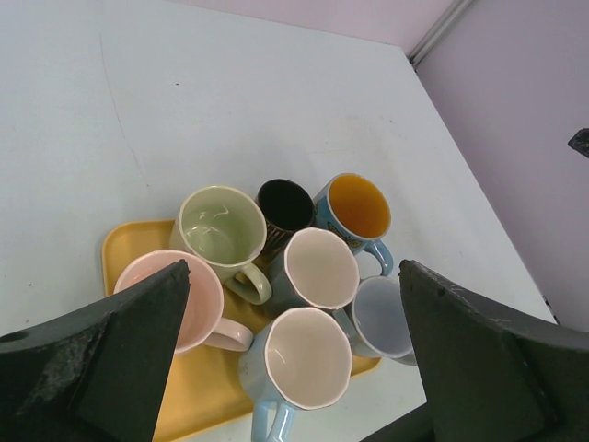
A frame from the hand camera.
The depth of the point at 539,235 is 735 mm.
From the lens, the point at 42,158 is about 388 mm away.
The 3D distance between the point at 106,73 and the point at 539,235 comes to 829 mm.
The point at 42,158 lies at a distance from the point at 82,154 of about 38 mm.
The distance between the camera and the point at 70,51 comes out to 464 mm.
